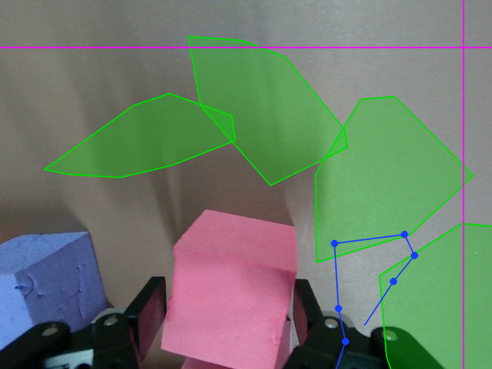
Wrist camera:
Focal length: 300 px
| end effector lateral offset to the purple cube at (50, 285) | left: 10.9 centimetres |
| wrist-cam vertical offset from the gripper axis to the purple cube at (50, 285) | up: 0.2 centimetres |
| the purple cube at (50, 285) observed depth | 17.8 centimetres |
